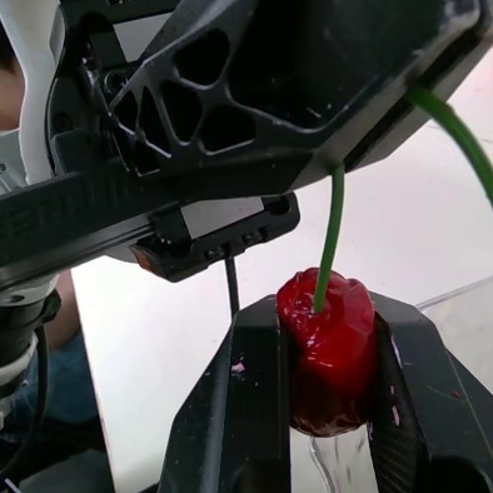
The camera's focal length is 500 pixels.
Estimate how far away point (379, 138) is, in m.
0.062
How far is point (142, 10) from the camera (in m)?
0.098
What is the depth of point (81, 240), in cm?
9.4
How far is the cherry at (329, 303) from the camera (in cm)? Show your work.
Actual size ≈ 1.5 cm
Edge pixels: (278, 310), (371, 299)
Size in pixels = sqrt((371 - 278)^2 + (310 - 299)^2) = 94 px
Distance = focal length * actual size / size in pixels = 500 * 1.5 / 94 = 8.0 cm
